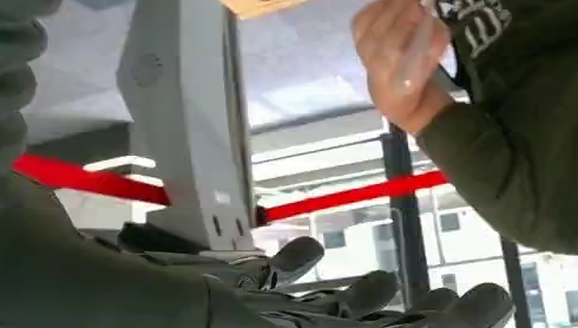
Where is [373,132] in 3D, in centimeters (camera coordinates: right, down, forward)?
(58.0, -21.1, 342.5)

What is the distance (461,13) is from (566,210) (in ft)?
1.020

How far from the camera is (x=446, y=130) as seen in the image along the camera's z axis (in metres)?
0.662

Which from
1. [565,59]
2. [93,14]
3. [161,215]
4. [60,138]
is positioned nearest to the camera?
[565,59]

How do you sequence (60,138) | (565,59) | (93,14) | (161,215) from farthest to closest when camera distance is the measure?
(60,138) > (93,14) > (161,215) > (565,59)

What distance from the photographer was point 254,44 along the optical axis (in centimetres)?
241.9

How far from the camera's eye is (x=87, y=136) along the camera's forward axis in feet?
10.308

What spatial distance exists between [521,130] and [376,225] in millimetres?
2946

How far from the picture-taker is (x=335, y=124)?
3513mm

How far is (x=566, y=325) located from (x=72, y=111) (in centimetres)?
310.3

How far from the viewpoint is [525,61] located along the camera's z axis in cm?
66.5

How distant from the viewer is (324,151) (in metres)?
3.667

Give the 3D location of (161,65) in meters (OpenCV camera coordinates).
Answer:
(-0.309, -0.244, 1.336)

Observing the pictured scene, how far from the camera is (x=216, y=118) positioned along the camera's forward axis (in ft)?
4.655

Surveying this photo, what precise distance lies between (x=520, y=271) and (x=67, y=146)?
9.385 feet

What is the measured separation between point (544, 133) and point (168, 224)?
2.921 feet

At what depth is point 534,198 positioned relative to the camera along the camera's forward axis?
2.126 ft

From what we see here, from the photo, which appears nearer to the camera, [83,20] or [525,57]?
[525,57]

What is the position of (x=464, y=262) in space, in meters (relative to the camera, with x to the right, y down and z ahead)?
(1.178, 0.664, 3.283)

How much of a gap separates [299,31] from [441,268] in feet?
6.319

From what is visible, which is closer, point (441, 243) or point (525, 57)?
point (525, 57)

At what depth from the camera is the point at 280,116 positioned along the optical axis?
3.412 metres

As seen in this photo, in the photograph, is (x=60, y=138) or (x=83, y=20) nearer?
(x=83, y=20)
